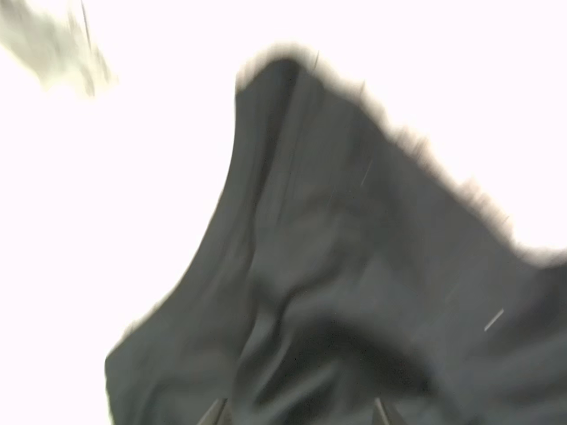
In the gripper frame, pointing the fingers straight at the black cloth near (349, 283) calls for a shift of 35 millimetres right and 27 millimetres down.
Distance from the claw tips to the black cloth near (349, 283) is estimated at 116 millimetres.
